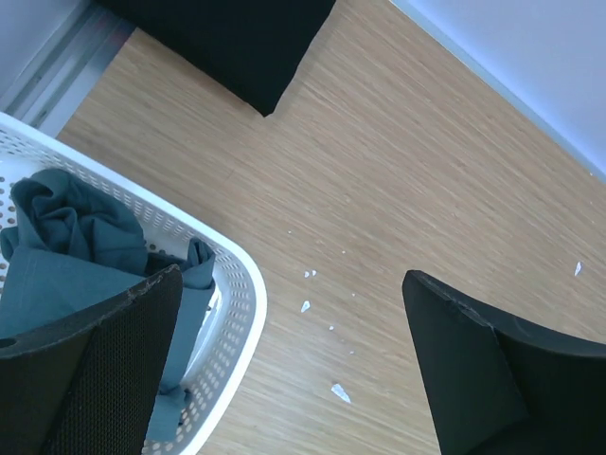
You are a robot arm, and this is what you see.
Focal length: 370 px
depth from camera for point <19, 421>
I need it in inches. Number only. 2.4
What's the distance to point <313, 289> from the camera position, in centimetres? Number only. 48.9
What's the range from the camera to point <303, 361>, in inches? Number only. 18.7
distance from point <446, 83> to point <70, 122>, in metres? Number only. 0.539
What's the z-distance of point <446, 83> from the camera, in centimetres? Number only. 60.0
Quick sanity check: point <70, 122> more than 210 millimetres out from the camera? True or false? true
